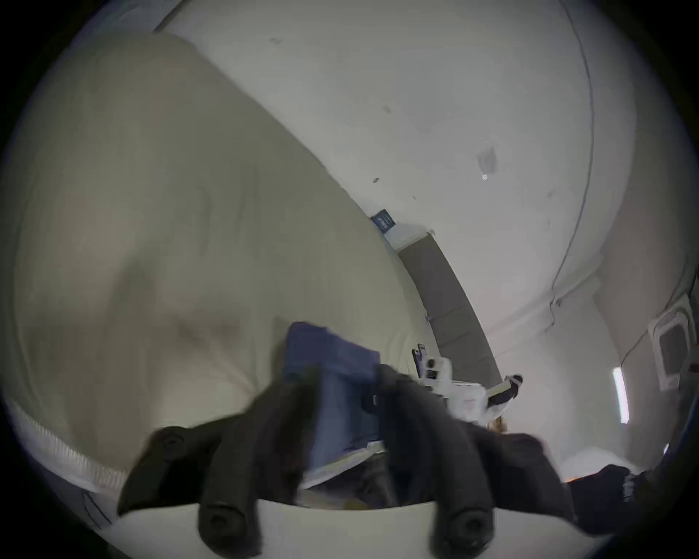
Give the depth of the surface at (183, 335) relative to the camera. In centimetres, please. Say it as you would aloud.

fourteen centimetres

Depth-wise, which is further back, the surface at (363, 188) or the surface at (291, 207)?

the surface at (363, 188)

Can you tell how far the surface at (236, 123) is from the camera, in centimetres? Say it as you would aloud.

thirty-eight centimetres

